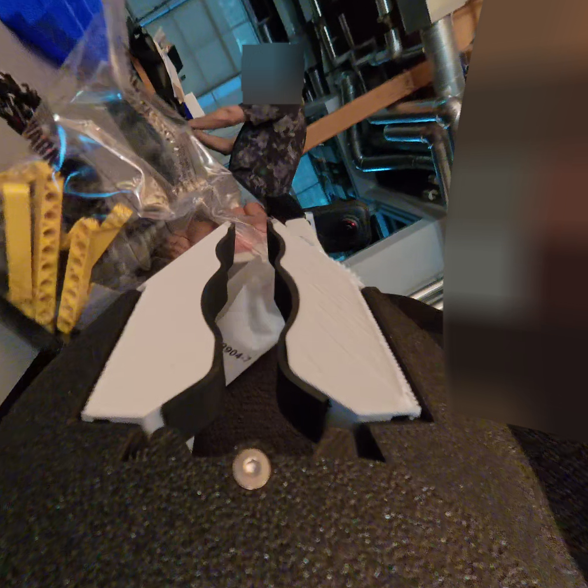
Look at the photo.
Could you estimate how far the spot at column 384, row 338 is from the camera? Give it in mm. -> ~85mm
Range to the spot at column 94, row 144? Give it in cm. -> ~13.2cm
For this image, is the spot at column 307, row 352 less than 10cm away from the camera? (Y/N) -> Y
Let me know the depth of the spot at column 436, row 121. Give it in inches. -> ~99.8in
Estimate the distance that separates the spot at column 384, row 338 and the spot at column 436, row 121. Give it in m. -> ~2.980m
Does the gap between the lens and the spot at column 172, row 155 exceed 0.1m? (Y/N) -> Y
